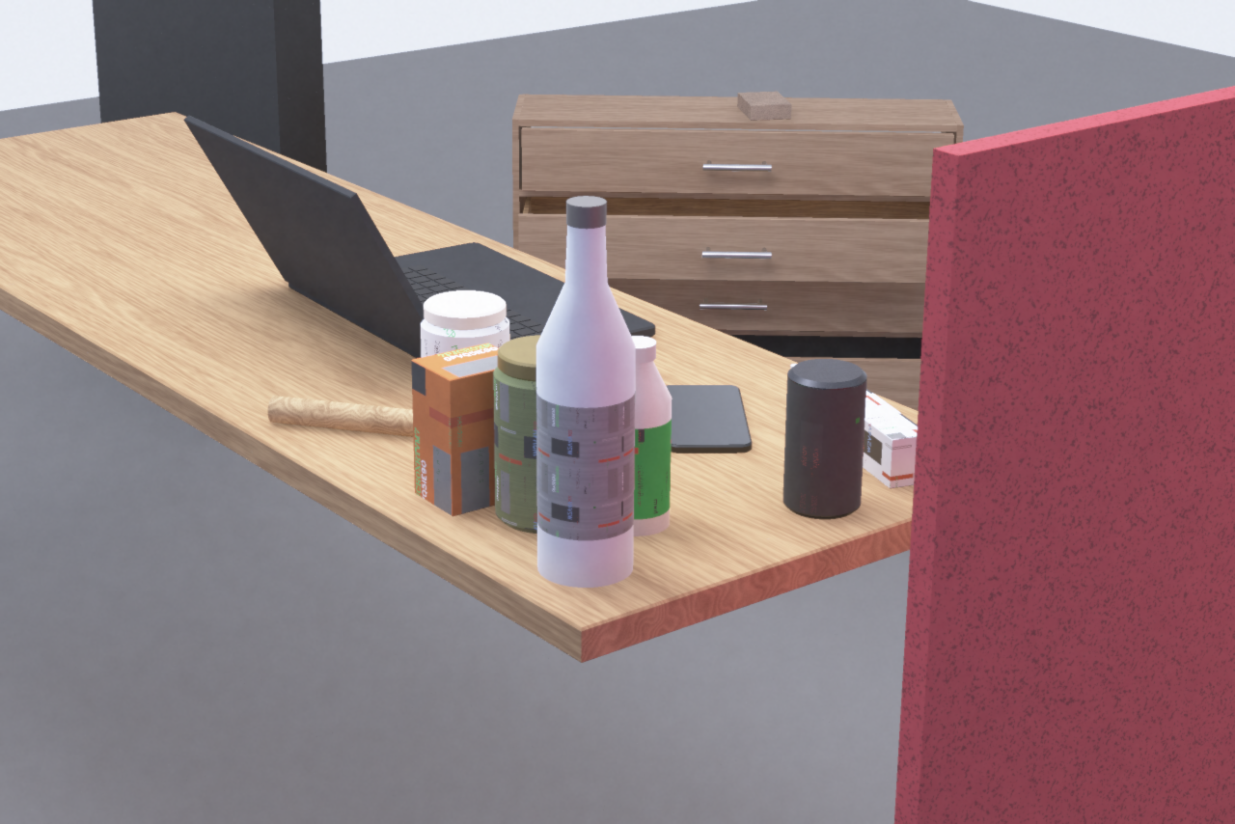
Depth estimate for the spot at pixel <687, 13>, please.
It's 7.65 meters away.

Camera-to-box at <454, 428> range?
The depth is 1.90 meters.

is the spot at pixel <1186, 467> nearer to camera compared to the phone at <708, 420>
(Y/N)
Y.

